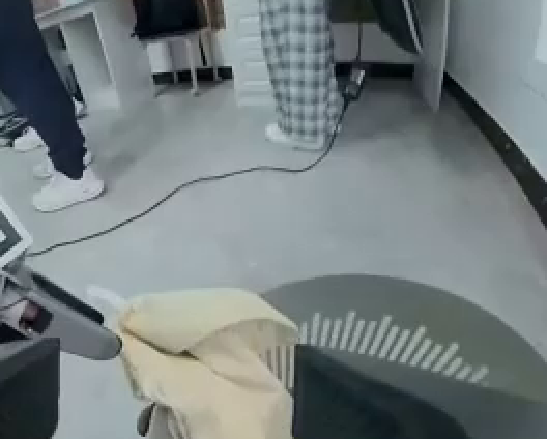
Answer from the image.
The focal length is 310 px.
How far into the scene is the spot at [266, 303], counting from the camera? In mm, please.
It's 313 millimetres away.
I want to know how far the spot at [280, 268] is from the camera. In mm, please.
753 millimetres or so.
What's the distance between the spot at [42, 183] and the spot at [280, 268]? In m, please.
Around 1.103 metres, point to point.
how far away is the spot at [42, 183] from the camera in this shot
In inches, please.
It's roughly 43.7 inches from the lens.
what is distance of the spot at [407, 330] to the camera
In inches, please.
That's 14.5 inches.
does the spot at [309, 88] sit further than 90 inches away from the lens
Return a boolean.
False
